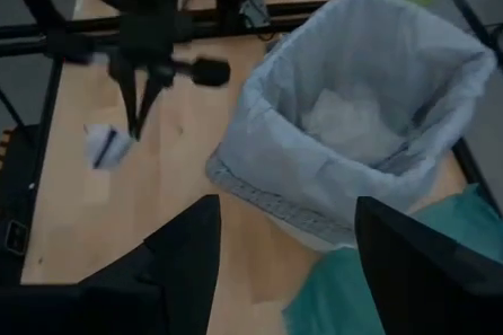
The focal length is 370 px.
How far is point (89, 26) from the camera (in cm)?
80.1
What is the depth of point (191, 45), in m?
0.789
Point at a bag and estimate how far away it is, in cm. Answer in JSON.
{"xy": [374, 49], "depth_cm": 44.6}
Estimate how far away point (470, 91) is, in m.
0.348
